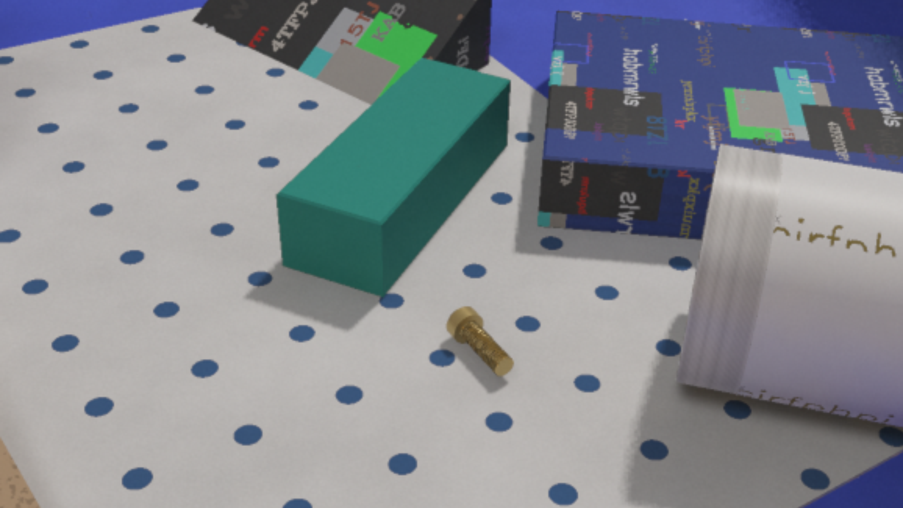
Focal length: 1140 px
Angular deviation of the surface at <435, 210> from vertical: 0°
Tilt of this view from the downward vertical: 53°
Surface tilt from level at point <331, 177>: 0°
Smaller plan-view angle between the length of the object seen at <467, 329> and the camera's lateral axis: 59°
